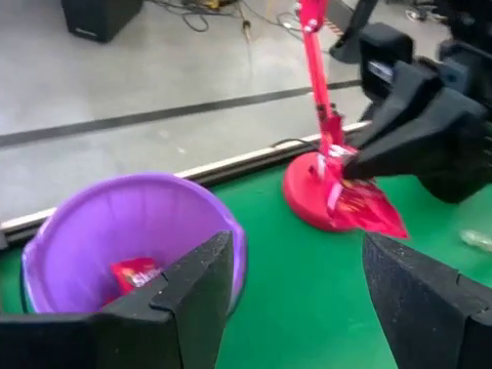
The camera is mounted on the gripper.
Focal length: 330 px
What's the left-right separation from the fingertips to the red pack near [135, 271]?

Left by 5.8 inches.

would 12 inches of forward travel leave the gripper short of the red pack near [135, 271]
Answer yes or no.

No.

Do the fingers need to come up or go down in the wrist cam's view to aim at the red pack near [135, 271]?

Down.

